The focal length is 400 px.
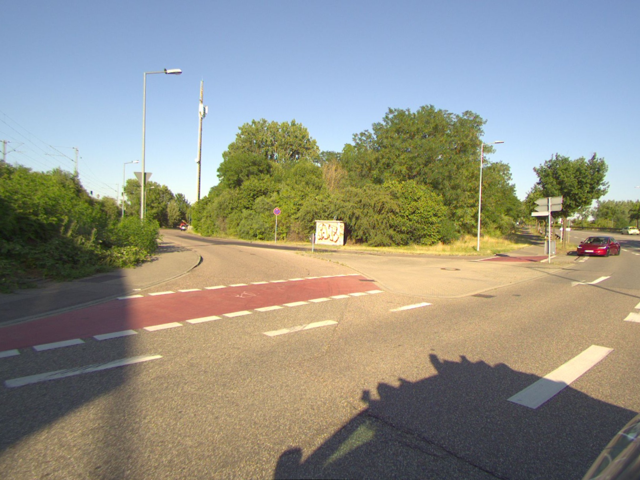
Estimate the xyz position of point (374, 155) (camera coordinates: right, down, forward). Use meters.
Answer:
(6.36, -9.56, 46.84)

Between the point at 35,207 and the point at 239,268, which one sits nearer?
the point at 35,207

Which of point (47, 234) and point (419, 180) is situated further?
point (419, 180)

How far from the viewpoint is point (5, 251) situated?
9.33 meters

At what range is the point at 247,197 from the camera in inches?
1701

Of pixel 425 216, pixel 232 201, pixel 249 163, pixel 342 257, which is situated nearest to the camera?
pixel 342 257

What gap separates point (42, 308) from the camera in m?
7.02

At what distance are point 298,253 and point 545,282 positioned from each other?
12649 millimetres

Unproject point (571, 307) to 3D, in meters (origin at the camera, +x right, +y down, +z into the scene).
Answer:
(5.35, 1.38, 8.56)

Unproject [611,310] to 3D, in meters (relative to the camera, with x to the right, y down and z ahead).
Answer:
(6.03, 1.40, 8.35)

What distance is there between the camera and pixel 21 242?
402 inches

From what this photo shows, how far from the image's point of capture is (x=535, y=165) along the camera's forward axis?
35069 mm

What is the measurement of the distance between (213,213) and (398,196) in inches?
935

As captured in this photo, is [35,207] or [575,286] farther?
[575,286]

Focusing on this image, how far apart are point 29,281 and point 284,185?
3647cm

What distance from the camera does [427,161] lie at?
3960 centimetres

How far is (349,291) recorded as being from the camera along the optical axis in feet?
31.9

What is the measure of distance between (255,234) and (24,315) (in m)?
32.4

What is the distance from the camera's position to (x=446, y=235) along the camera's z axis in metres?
35.2

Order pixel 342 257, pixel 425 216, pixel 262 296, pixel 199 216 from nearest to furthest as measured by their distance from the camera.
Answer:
pixel 262 296
pixel 342 257
pixel 425 216
pixel 199 216

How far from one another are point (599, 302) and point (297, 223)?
2945 cm

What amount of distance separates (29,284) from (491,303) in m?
10.2

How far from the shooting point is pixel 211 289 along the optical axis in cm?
945
